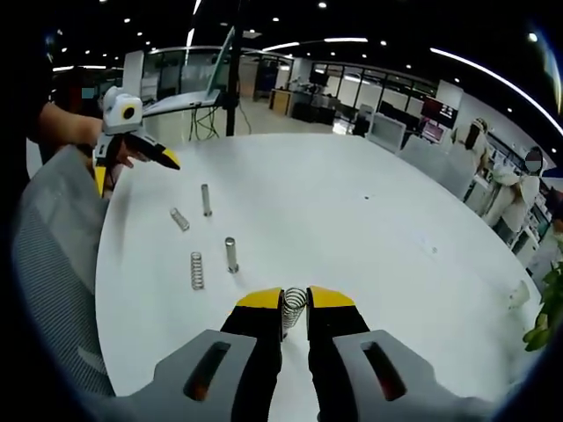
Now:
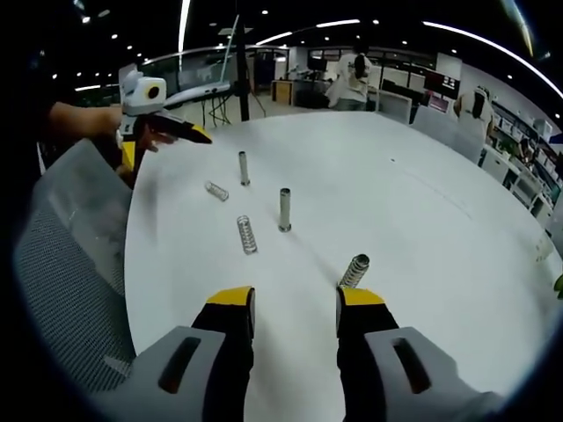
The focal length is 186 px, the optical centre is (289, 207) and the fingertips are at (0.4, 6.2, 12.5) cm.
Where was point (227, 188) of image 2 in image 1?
[188, 218]
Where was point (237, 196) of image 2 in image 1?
[196, 228]
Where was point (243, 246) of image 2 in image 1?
[192, 281]
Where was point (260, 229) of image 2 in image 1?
[211, 267]
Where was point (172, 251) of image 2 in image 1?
[134, 275]
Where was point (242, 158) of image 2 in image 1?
[204, 191]
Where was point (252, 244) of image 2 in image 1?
[200, 280]
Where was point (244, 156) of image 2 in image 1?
[206, 189]
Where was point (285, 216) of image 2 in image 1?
[231, 261]
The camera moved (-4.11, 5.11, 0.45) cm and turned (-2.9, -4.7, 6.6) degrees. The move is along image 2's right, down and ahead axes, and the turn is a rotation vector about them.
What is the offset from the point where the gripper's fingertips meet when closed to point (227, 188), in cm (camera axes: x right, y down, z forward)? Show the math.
Same point in image 1: (188, 218)
Lens distortion: too large to triangulate
Estimated depth ≈ 30.2 cm
Right of the camera ≈ -10.5 cm
Down from the camera ≈ -3.3 cm
Offset = (right, down, depth) - fingertips = (-10.5, -3.3, 30.2) - (0.4, 6.2, 12.5) = (-10.9, -9.5, 17.7) cm
Would the fingertips close on that exact spot? no
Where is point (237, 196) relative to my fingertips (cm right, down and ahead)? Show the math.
Same point in image 1: (196, 228)
Lens distortion: too large to triangulate
Estimated depth ≈ 28.4 cm
Right of the camera ≈ -8.2 cm
Down from the camera ≈ -1.8 cm
Offset = (right, down, depth) - fingertips = (-8.2, -1.8, 28.4) - (0.4, 6.2, 12.5) = (-8.6, -8.0, 15.9) cm
Would the fingertips close on that exact spot? no
